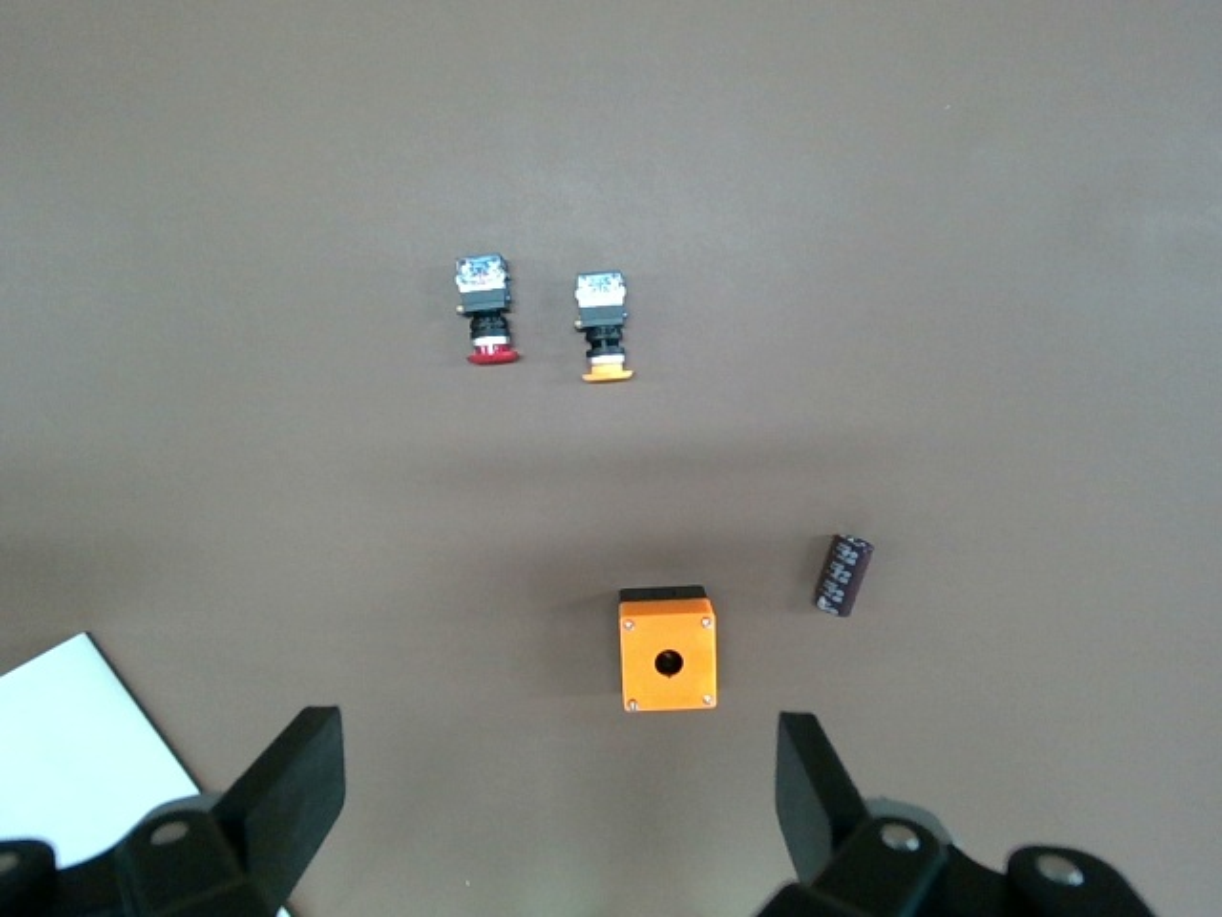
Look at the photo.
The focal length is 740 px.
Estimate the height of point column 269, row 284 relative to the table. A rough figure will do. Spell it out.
Zero centimetres.

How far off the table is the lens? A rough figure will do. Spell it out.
Fifty-nine centimetres.

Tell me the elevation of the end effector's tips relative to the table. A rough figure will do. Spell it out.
Forty-four centimetres.

